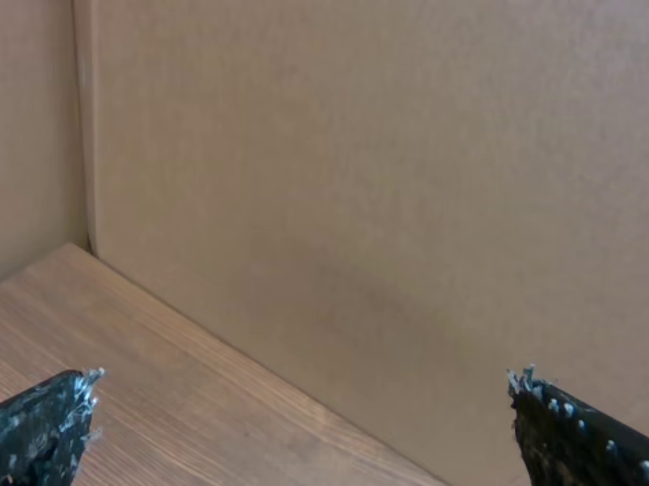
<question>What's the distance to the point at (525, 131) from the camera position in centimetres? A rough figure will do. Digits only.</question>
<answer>34</answer>
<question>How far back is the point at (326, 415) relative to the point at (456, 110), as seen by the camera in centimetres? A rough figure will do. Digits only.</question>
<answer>26</answer>
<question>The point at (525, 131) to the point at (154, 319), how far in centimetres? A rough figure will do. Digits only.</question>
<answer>55</answer>
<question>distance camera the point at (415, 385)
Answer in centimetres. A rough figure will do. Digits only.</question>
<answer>53</answer>
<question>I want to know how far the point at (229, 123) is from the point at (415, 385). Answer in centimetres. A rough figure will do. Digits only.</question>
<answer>37</answer>
